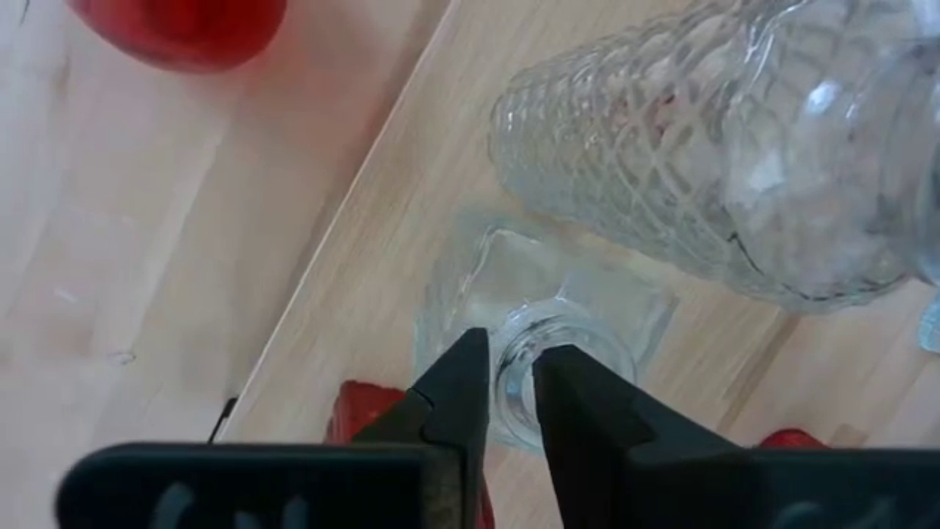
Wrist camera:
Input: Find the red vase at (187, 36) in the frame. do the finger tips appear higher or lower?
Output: The finger tips are lower in the frame.
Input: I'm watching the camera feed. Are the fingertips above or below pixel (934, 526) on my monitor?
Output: In the image, the fingertips are above pixel (934, 526).
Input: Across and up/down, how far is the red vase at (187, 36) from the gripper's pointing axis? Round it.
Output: You'd move 4 in left and 3 in up.
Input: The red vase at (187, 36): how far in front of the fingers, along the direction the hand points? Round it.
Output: 2 in ahead.
